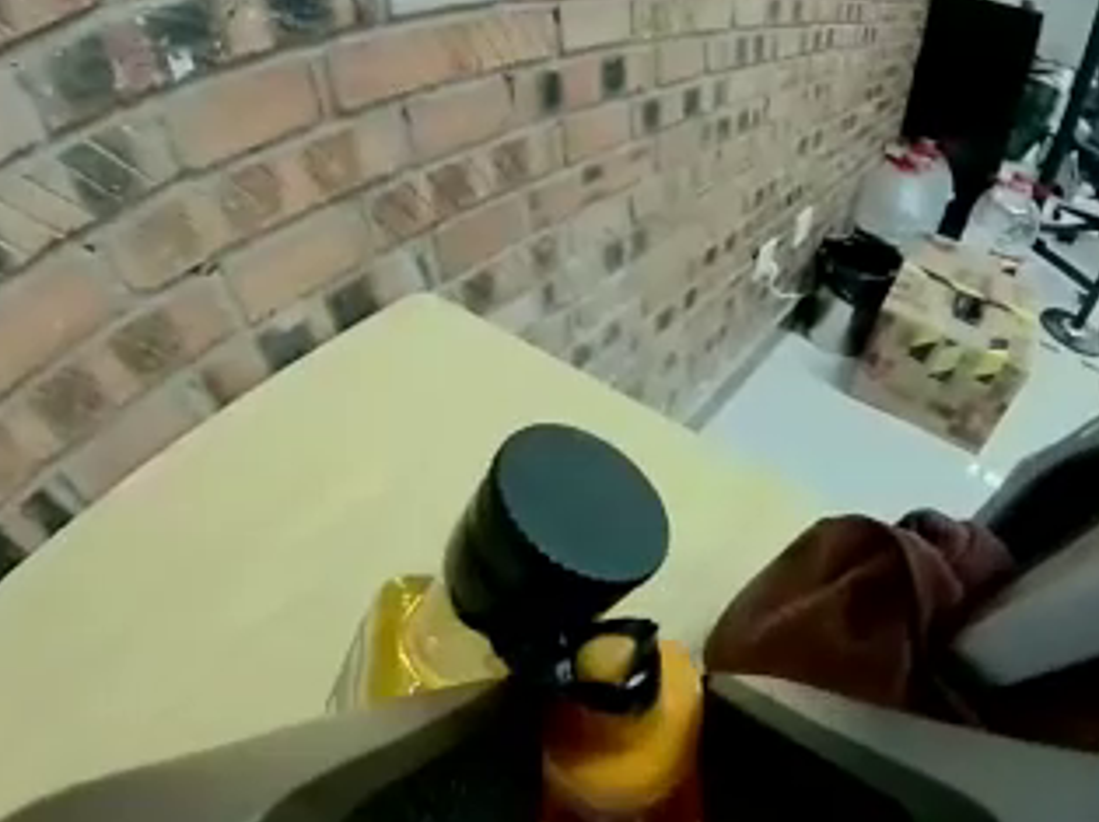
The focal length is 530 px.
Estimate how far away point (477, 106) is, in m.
0.43
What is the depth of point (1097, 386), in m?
1.50
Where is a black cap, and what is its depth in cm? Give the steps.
Pixel: (561, 529)
Edge pixels: (491, 470), (602, 609)
Size in pixels = √((602 - 491)² + (609 - 470)²) = 178 px
Actual size ≈ 2.8 cm
Distance from the camera = focal length · actual size / size in pixels = 530 · 2.8 / 178 = 8.3 cm
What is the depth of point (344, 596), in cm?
26.4
